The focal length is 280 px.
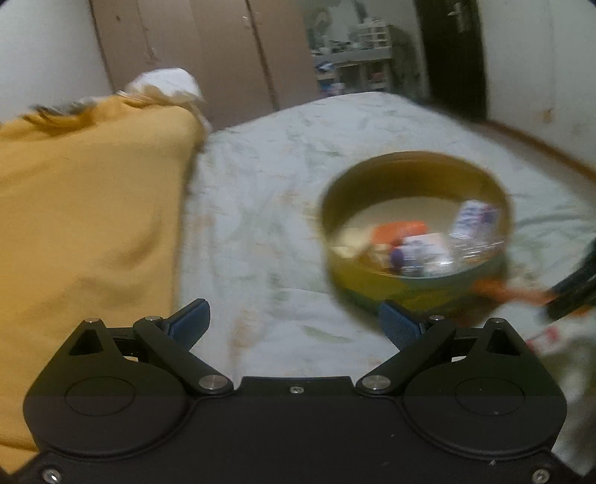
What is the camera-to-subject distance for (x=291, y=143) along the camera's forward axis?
2.529 ft

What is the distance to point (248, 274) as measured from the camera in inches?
16.49

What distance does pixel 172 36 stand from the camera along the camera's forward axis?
168.1 centimetres

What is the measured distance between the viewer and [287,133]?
835 mm

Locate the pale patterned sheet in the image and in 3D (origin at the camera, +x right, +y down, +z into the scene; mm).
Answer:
(261, 223), at (-66, -20, 502)

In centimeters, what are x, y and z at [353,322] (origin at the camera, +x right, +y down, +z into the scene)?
(6.9, 10.9, 32.7)

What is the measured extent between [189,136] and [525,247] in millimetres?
824

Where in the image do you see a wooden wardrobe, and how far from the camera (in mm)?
(209, 56), 1850 mm

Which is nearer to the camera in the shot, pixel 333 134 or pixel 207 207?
pixel 207 207

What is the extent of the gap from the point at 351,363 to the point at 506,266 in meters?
0.257

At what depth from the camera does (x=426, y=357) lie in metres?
0.069

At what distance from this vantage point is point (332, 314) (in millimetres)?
343

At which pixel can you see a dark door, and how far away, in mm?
(455, 52), 1939 mm

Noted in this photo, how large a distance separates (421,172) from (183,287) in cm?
45.5

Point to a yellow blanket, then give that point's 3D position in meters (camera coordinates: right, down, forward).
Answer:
(86, 209), at (-0.301, -0.037, 0.311)

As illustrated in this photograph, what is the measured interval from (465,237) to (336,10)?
2907mm

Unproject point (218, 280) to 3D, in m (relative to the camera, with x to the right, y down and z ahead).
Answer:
(-0.123, 0.071, 0.416)

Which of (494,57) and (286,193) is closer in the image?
(286,193)

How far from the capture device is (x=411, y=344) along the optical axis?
7.6cm

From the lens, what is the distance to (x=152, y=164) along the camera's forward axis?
0.502 meters

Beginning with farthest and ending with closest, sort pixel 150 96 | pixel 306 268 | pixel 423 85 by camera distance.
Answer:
pixel 423 85
pixel 150 96
pixel 306 268
